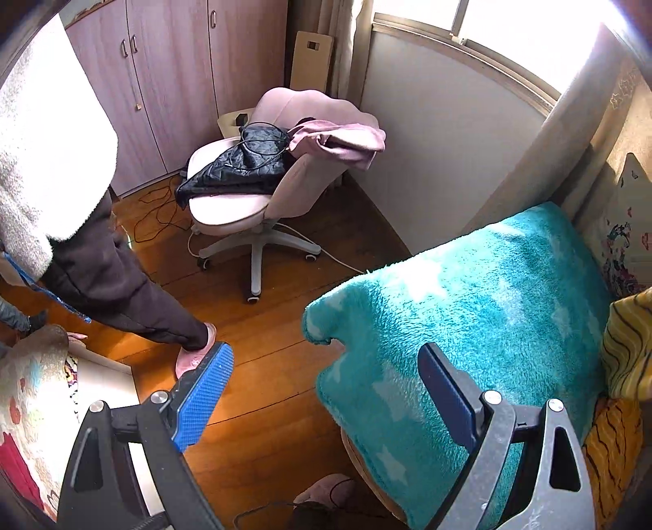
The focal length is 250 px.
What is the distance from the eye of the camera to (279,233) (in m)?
1.03

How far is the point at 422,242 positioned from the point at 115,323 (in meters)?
1.05

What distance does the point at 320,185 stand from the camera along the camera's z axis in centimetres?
64.7

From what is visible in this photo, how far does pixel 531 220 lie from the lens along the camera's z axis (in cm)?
28.1

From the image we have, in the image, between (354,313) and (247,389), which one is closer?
(354,313)

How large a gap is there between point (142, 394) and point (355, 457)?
910 millimetres

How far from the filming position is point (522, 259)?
24.1cm

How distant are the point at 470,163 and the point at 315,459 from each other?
1087mm

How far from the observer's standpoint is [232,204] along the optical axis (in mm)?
634

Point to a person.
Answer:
(49, 163)

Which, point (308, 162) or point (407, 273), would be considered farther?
point (308, 162)

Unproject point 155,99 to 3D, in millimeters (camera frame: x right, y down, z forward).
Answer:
(-874, -887, 810)

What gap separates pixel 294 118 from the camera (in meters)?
0.77

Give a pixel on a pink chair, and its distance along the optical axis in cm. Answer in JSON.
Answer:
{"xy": [261, 200], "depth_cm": 64.6}

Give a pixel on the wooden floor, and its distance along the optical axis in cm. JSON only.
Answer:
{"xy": [265, 326], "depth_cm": 93.1}

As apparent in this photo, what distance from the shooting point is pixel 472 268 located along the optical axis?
0.23m

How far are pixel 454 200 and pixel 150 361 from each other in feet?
4.18

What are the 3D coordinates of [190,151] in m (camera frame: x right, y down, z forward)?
(-0.819, -0.742, 1.218)

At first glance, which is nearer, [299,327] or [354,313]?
[354,313]

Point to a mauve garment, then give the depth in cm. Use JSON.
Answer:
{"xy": [346, 139], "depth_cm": 48.5}

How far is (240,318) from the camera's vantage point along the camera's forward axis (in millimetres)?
937

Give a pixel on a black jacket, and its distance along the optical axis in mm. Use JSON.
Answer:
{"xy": [241, 163], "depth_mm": 644}
